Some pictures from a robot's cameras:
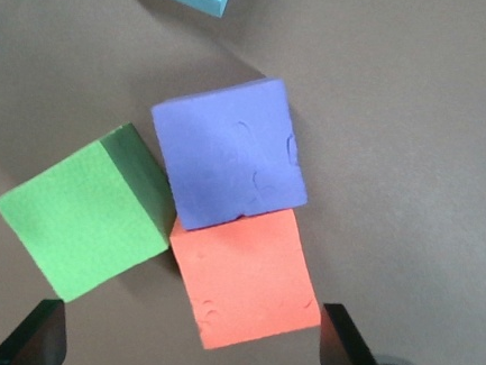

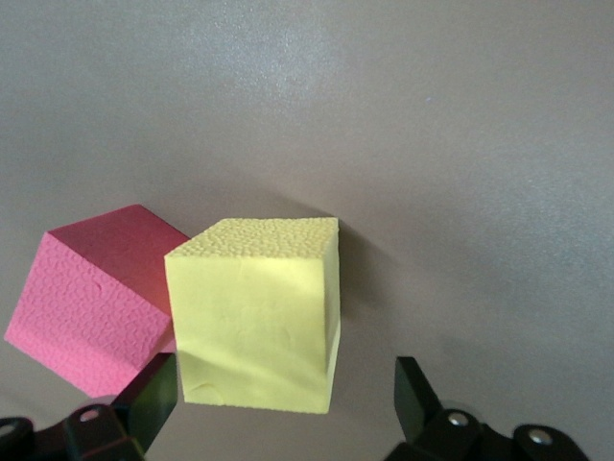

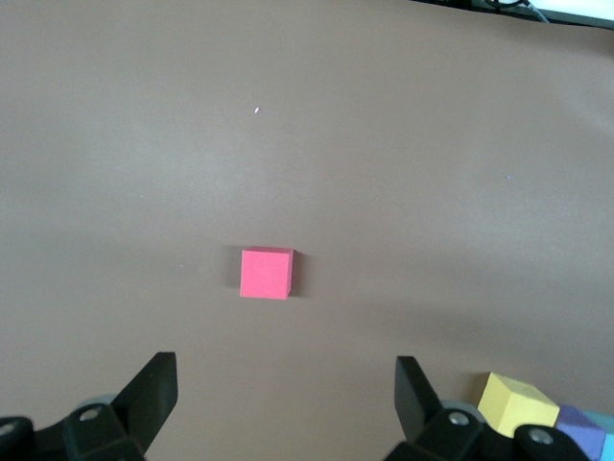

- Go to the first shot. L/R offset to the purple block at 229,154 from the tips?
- 0.5 in right
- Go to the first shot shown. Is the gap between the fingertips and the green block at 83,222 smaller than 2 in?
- No
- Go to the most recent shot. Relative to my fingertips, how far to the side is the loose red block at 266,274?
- 1.8 in left
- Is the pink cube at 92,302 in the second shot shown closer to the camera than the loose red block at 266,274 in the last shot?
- Yes
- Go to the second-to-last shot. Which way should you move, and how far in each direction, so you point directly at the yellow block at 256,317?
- 0.4 in left; 1.4 in up
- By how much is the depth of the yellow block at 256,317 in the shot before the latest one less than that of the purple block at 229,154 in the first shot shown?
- 2.2 in
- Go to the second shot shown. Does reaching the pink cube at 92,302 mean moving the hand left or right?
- Left
